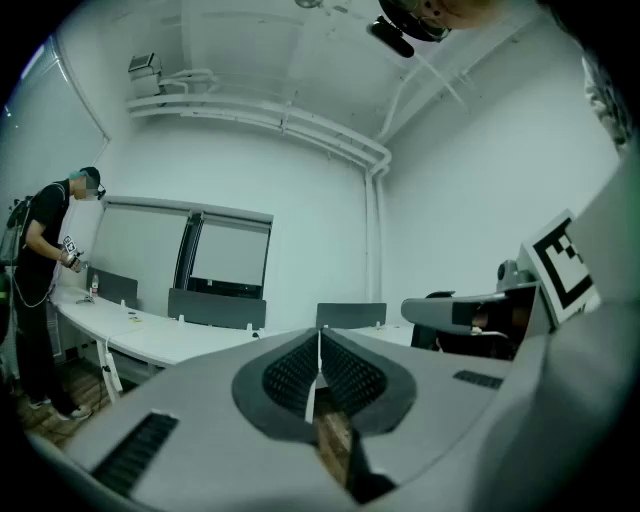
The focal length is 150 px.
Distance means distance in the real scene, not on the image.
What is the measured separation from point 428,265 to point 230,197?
1986mm

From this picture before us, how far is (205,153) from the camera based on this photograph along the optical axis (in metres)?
1.182

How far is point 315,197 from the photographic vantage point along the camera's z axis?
1573mm

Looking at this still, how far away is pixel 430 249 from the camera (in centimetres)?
128.5

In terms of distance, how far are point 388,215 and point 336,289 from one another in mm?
1183

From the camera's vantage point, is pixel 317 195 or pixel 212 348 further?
pixel 317 195

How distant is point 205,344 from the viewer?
65.9 cm

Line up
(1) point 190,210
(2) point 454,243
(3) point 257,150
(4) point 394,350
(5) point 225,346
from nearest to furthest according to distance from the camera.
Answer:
(4) point 394,350 → (5) point 225,346 → (2) point 454,243 → (1) point 190,210 → (3) point 257,150

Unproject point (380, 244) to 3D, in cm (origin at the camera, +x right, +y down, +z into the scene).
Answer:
(74.3, -13.2, 175.7)

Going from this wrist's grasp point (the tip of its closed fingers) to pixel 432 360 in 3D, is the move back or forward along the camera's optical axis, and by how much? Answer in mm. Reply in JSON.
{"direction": "back", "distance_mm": 56}

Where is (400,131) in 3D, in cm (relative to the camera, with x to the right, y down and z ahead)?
(121.3, -185.6, 172.0)

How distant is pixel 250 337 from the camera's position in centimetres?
91.5

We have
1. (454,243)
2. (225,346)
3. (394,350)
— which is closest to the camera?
(394,350)

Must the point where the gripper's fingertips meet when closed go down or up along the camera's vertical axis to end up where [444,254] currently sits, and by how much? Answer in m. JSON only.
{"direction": "up", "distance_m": 0.061}

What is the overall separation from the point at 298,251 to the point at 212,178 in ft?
3.656

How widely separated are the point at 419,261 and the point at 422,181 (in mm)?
913

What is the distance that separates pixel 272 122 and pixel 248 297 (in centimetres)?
180.9

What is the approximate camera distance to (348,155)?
1718 mm

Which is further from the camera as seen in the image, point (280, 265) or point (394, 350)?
point (280, 265)

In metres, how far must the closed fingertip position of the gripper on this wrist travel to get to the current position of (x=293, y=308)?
1.265

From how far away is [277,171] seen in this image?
146.1cm

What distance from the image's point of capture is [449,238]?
3.686 feet

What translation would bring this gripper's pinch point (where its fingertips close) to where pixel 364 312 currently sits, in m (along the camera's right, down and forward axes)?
(0.437, 0.512, 1.294)

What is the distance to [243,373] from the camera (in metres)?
0.054

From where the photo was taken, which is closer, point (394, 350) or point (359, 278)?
point (394, 350)

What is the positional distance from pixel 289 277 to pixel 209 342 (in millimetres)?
792

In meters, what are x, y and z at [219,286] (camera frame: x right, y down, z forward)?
(-0.926, 0.290, 1.241)
